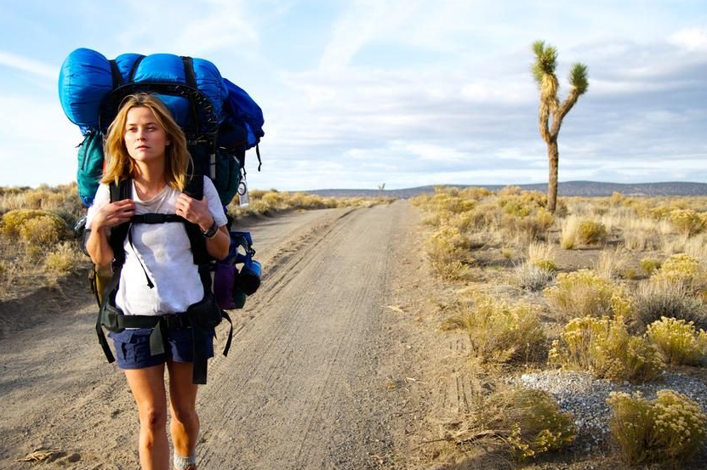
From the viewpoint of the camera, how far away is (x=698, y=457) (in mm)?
3490

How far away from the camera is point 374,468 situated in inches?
143

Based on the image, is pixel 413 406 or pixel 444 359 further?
pixel 444 359

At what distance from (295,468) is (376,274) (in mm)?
6882

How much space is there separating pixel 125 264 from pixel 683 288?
24.3ft

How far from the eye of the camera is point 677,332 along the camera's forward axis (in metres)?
5.02

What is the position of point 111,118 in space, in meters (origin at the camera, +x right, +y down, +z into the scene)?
(-1.22, -0.59, 2.70)

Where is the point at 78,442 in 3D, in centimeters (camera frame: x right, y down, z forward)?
(-202, 152, 386)

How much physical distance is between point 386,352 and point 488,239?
865 centimetres

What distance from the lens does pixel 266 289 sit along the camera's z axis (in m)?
8.90

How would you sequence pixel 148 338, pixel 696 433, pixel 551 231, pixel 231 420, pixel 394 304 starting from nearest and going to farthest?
1. pixel 148 338
2. pixel 696 433
3. pixel 231 420
4. pixel 394 304
5. pixel 551 231

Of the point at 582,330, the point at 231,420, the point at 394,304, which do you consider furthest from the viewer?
the point at 394,304

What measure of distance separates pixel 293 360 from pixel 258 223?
1751cm

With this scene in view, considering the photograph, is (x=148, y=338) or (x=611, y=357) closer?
(x=148, y=338)

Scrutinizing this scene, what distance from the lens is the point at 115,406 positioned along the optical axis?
4502mm

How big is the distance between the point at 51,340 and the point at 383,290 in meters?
4.93

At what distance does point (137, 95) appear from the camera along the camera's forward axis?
8.26 feet

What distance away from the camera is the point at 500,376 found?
16.5 feet

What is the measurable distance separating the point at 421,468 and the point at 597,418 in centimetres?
134

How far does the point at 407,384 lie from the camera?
16.9 feet

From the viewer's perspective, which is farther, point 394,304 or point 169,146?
point 394,304

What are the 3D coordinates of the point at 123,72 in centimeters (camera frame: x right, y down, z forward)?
(-119, -84, 278)

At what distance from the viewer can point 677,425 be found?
3.29 m
